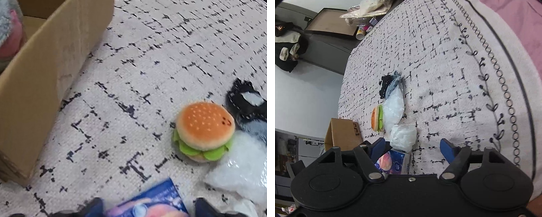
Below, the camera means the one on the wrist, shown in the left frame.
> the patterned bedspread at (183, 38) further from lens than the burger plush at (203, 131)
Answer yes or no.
yes
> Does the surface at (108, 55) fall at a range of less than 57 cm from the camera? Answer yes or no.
yes
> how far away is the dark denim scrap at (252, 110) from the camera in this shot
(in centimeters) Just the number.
20.8
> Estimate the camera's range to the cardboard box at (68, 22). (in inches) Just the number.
5.5
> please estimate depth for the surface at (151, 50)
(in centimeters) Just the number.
25.2
